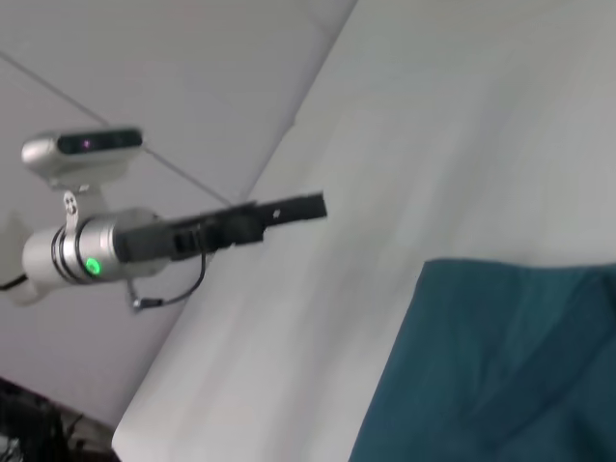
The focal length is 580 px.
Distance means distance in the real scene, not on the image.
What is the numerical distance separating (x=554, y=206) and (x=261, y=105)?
715mm

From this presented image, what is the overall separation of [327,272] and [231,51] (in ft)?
1.80

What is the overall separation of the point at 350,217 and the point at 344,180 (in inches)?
3.30

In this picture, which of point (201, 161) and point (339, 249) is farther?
point (201, 161)

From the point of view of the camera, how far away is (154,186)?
37.29 inches

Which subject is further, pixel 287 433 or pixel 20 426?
pixel 20 426

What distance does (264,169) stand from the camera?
1021 mm

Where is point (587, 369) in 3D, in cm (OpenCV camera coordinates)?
(13.7, 6.8, 28.8)

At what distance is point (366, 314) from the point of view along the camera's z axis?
1.645ft

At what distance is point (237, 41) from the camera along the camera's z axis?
100.9 centimetres

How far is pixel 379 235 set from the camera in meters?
0.56

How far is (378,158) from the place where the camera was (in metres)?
0.66

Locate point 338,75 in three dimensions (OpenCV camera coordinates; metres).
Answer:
(0.050, -0.253, 0.956)

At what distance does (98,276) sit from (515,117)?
36.0 centimetres

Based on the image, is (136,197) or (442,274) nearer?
(442,274)

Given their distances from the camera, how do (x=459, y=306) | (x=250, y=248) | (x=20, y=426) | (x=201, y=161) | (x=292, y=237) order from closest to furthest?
(x=459, y=306) < (x=292, y=237) < (x=250, y=248) < (x=201, y=161) < (x=20, y=426)

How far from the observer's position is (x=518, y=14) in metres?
0.58

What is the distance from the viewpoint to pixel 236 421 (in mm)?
592

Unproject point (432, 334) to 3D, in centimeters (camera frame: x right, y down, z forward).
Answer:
(8.2, 6.8, 38.5)

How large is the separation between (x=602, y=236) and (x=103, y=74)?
2.576ft

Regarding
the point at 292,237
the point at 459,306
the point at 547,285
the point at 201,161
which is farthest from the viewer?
the point at 201,161

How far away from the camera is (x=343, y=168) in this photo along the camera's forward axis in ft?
2.38

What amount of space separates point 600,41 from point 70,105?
2.390ft
